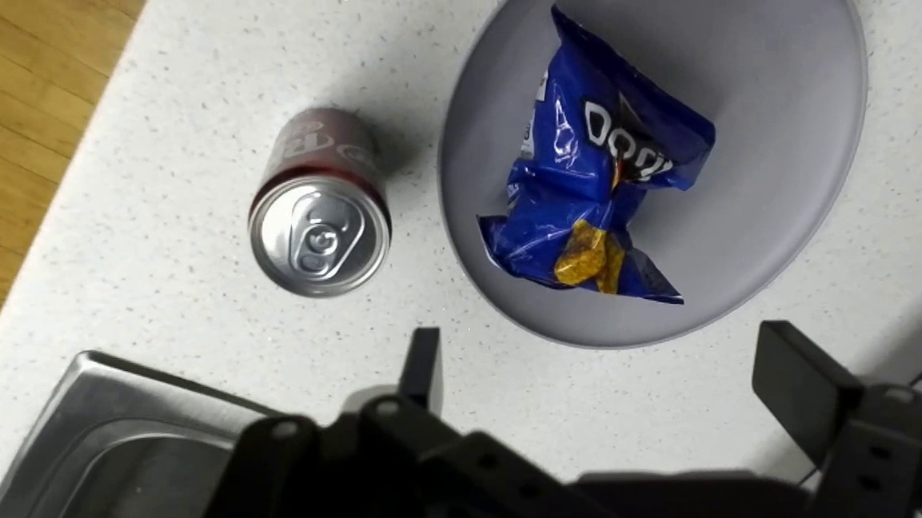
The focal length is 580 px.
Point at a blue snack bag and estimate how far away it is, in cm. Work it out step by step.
Location: (616, 142)
Opposite edges: (571, 287), (644, 76)
Span in the image = sqrt((644 - 571)**2 + (287 - 76)**2) = 223 px
Physical span ~ 11.2 cm
Depth = focal length * physical span / span in the image = 580 * 11.2 / 223 = 29.1 cm
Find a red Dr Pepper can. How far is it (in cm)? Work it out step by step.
Location: (318, 213)
Opposite edges: (249, 214), (383, 192)
Span in the image = sqrt((383 - 249)**2 + (214 - 192)**2) = 136 px
Physical span ~ 5.1 cm
Depth = focal length * physical span / span in the image = 580 * 5.1 / 136 = 21.8 cm
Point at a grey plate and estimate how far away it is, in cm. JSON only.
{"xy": [759, 61], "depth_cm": 34.1}
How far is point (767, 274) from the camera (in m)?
0.408
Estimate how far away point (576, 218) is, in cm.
29.9
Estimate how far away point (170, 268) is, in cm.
33.3
